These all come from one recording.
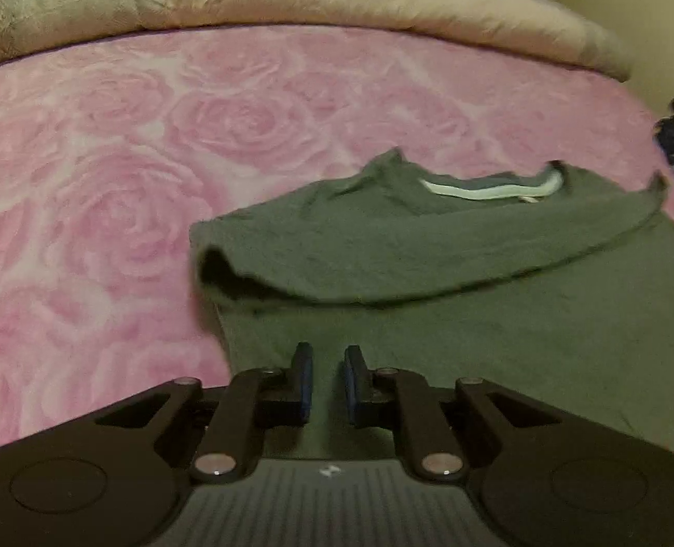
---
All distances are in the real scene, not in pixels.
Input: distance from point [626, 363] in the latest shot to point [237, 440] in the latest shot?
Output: ~9.1 inches.
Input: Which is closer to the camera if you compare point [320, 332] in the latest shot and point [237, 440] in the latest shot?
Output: Point [237, 440] in the latest shot.
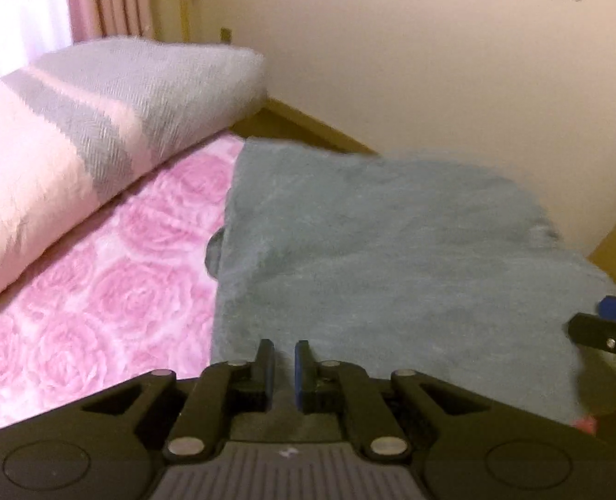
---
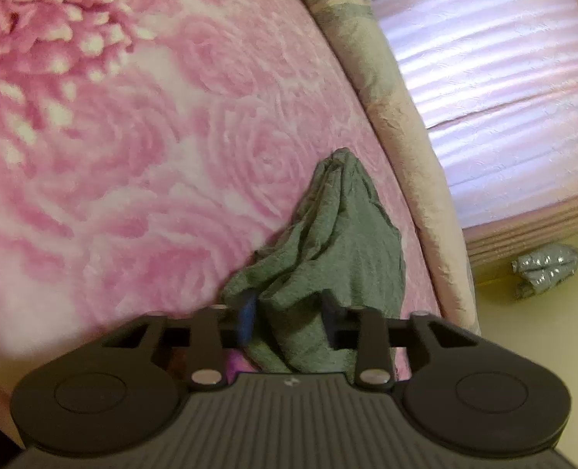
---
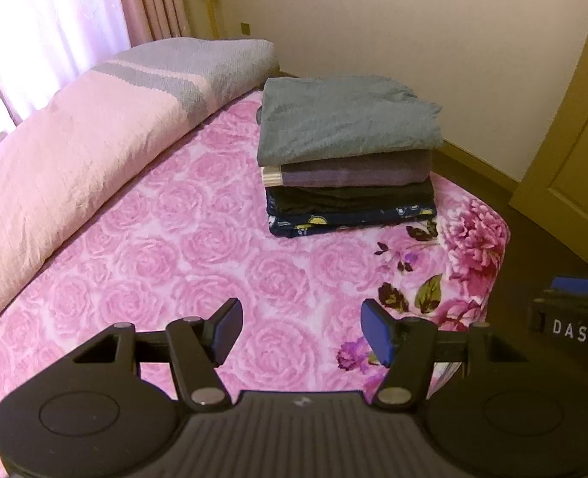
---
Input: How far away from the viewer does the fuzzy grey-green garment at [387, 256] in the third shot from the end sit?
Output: ~9.0 inches.
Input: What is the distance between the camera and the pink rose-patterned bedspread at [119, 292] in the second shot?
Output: ~15.0 inches.
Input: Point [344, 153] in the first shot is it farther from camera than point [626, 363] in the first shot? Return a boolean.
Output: True
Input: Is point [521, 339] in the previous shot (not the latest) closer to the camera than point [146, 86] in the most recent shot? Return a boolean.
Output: False
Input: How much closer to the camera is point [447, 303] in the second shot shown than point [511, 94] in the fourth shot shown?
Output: 33.3 inches.
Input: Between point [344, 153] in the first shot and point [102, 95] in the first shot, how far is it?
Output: ~9.1 inches.
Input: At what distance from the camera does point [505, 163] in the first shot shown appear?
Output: ~12.5 inches.
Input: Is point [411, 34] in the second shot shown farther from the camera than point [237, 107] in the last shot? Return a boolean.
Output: True
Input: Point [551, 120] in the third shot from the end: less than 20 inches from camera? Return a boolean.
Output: False
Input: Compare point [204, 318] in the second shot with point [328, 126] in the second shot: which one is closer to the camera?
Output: Point [204, 318] in the second shot.
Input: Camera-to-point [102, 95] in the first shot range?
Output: ~11.0 inches.
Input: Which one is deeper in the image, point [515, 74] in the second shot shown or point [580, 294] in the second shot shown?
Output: Point [515, 74] in the second shot shown.
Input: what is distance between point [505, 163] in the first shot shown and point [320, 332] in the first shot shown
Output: ~10.0 inches.
